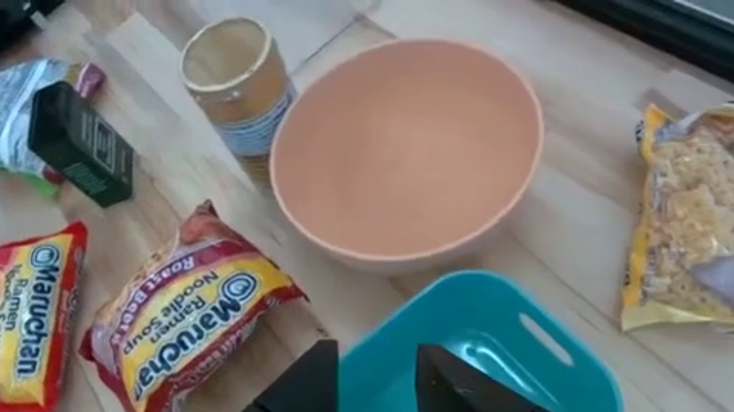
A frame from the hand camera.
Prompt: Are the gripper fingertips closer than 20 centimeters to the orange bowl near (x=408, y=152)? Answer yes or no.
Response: no

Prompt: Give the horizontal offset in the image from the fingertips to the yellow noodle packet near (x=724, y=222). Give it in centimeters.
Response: 18.2 centimeters to the right

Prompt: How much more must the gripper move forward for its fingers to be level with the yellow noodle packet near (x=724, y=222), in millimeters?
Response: approximately 141 millimeters

